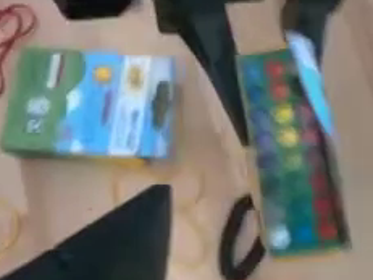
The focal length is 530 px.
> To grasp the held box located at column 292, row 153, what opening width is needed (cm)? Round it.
about 3 centimeters
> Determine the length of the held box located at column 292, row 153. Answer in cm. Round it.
about 8 centimeters
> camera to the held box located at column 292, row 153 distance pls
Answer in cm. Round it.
about 21 centimeters
